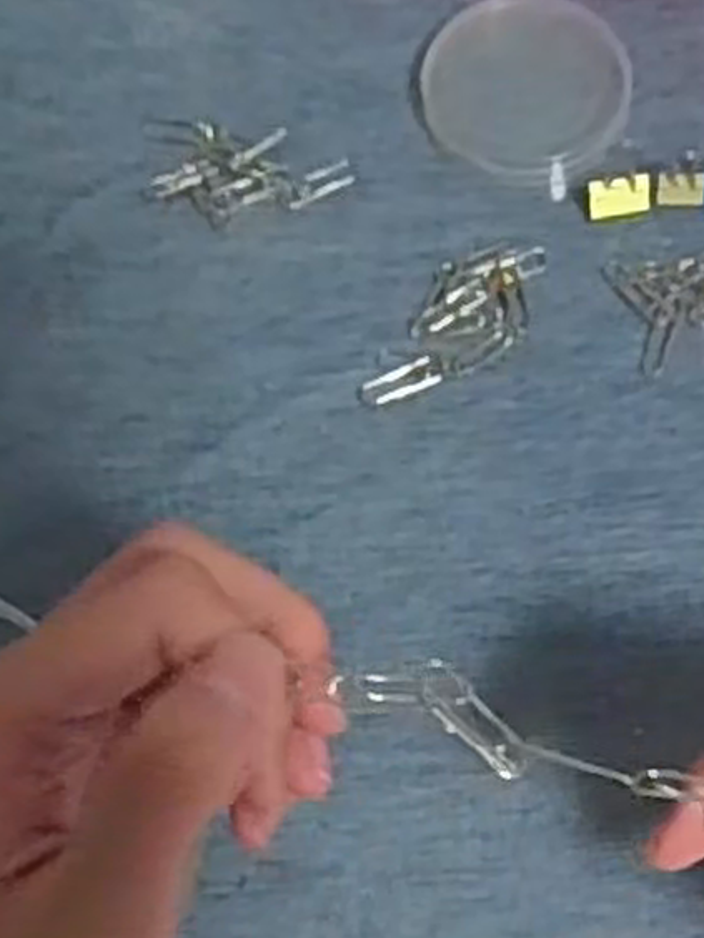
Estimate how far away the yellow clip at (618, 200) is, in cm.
41.7
